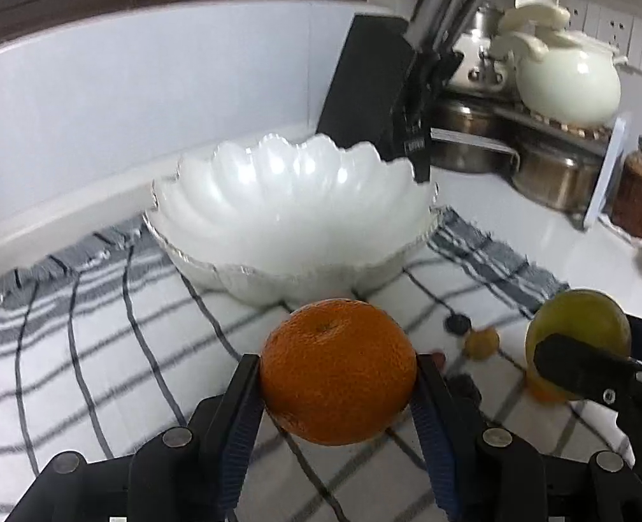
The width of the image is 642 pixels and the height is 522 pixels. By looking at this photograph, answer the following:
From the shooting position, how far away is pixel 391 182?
17.15 inches

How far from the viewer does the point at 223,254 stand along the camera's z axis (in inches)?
15.02

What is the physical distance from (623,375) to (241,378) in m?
0.121

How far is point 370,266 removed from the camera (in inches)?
11.21

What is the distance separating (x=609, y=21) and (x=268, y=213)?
0.629m

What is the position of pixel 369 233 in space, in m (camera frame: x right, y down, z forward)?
(0.051, -0.029, 0.417)

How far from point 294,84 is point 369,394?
20.93 inches

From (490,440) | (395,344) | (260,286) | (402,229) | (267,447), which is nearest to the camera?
(490,440)

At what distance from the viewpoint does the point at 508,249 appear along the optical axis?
16.03 inches

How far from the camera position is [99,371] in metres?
0.269

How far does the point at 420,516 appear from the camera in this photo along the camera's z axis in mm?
191

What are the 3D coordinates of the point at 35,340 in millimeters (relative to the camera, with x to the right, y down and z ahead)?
(-263, 72, 285)

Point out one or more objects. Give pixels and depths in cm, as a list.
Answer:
- green fruit [580, 325]: 12.5 cm
- black knife block [379, 99]: 43.7 cm
- cream pot [567, 79]: 38.2 cm
- checked cloth [86, 373]: 26.7 cm
- white scalloped bowl [290, 207]: 46.3 cm

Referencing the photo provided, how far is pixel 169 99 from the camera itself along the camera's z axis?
16.71 inches

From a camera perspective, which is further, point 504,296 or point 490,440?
point 504,296

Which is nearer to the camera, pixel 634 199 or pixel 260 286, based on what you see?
pixel 260 286

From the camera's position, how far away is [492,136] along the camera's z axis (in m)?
0.541

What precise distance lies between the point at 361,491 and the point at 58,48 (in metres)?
0.480
